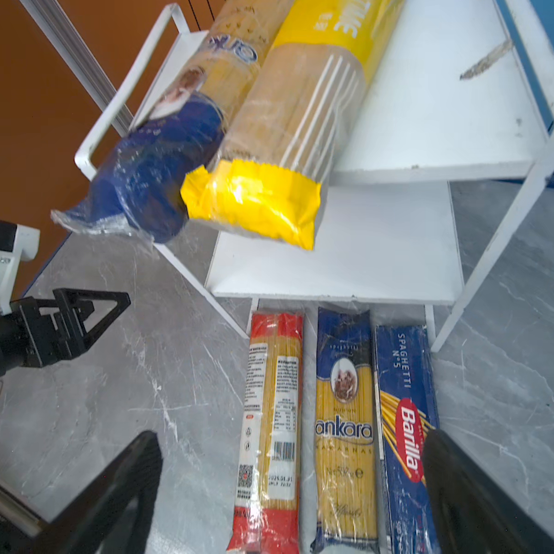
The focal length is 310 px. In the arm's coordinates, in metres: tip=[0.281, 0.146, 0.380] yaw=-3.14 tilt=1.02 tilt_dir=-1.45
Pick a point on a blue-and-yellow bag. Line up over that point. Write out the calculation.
Blue-and-yellow bag: pixel (344, 432)
Going straight down, the gripper lands at: (350, 469)
Offset right in the image ≈ -0.005 m
Offset up in the image ≈ 0.038 m
Image right, in the arm's axes = (cos(yaw), sin(yaw)) = (cos(-3.14), sin(-3.14)) = (-1.000, -0.002)
Image up, in the arm's axes = (-sin(yaw), cos(yaw)) = (0.002, -1.000)
Move = offset right · image right + offset up · image up = -0.005 · (-1.000, -0.002) + 0.038 · (0.002, -1.000) = (0.005, -0.038) m
Goal = tip + move = (0.281, 0.146) + (0.005, -0.038) = (0.286, 0.108) m
Length of the move = √(0.005² + (-0.038)²) = 0.038 m
Lined up before the move (within 0.02 m)? 0.038 ≥ 0.02, so no
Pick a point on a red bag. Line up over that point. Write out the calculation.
Red bag: pixel (276, 407)
Going straight down, the gripper lands at: (350, 469)
Offset right in the image ≈ -0.096 m
Offset up in the image ≈ 0.067 m
Image right, in the arm's axes = (cos(yaw), sin(yaw)) = (cos(-3.14), sin(-3.14)) = (-1.000, -0.002)
Image up, in the arm's axes = (-sin(yaw), cos(yaw)) = (0.002, -1.000)
Move = offset right · image right + offset up · image up = -0.096 · (-1.000, -0.002) + 0.067 · (0.002, -1.000) = (0.096, -0.067) m
Goal = tip + move = (0.281, 0.146) + (0.096, -0.067) = (0.377, 0.079) m
Length of the move = √(0.096² + (-0.067)²) = 0.117 m
Lined up before the move (within 0.02 m)? 0.117 ≥ 0.02, so no
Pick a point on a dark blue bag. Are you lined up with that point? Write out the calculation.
Dark blue bag: pixel (404, 364)
Going straight down, the gripper lands at: (350, 469)
Offset right in the image ≈ 0.081 m
Offset up in the image ≈ 0.114 m
Image right, in the arm's axes = (cos(yaw), sin(yaw)) = (cos(-3.14), sin(-3.14)) = (-1.000, -0.002)
Image up, in the arm's axes = (-sin(yaw), cos(yaw)) = (0.002, -1.000)
Move = offset right · image right + offset up · image up = 0.081 · (-1.000, -0.002) + 0.114 · (0.002, -1.000) = (-0.081, -0.114) m
Goal = tip + move = (0.281, 0.146) + (-0.081, -0.114) = (0.200, 0.032) m
Length of the move = √((-0.081)² + (-0.114)²) = 0.140 m
Lined up (within 0.02 m)? 0.140 ≥ 0.02, so no
